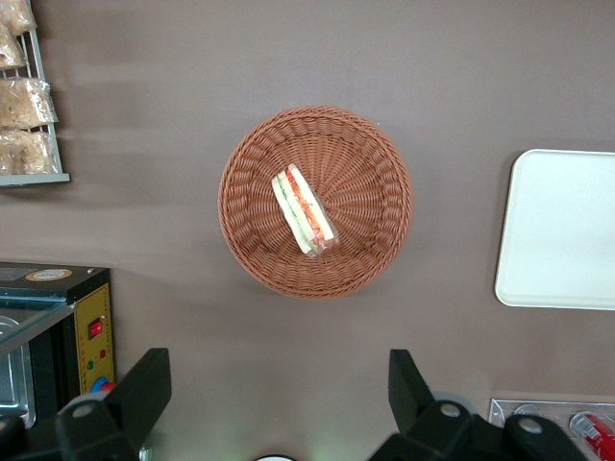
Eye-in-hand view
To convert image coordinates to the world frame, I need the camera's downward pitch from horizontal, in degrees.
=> 79
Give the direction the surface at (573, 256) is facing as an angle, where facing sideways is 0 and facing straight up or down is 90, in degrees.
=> 89
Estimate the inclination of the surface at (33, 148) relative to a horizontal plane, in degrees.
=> 14
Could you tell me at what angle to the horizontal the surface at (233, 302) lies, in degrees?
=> 0
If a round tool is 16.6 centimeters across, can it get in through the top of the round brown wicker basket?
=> yes
